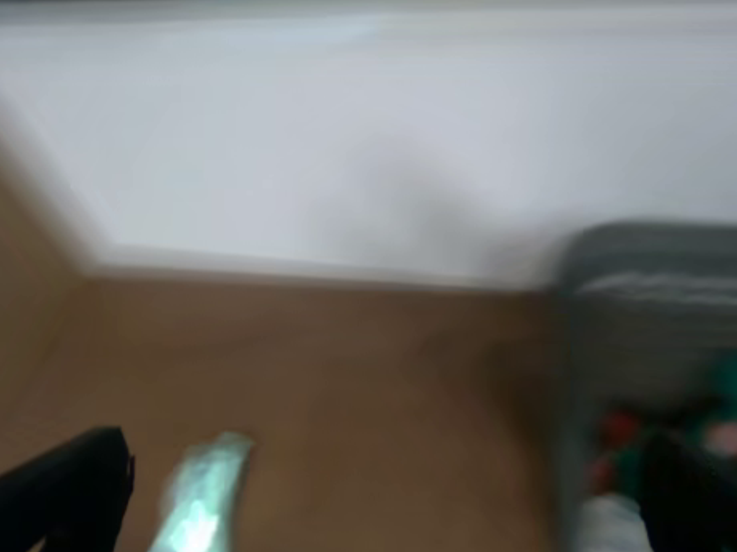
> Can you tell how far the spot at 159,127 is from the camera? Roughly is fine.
604 millimetres.
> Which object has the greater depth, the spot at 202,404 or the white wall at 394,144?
The spot at 202,404.
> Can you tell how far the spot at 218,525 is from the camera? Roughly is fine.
527 millimetres.
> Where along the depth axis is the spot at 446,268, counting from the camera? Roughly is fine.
700 millimetres.
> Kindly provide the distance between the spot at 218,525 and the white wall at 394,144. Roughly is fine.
432 millimetres.
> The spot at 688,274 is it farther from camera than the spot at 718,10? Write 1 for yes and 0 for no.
1
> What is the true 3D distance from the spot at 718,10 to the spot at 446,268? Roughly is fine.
404 millimetres.
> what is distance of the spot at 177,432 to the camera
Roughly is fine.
632 millimetres.
